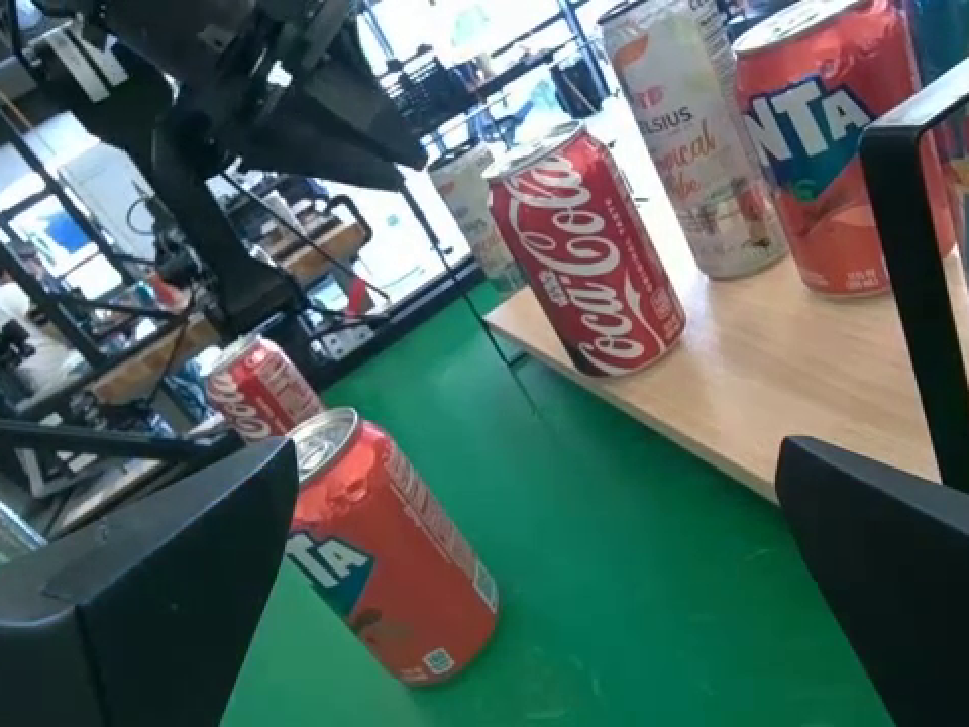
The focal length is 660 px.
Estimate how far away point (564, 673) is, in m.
0.273
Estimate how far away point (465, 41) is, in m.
2.974
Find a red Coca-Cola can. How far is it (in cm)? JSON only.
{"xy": [564, 209], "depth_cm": 29.7}
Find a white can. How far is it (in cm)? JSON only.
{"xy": [653, 37], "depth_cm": 30.5}
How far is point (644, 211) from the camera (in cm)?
52.7
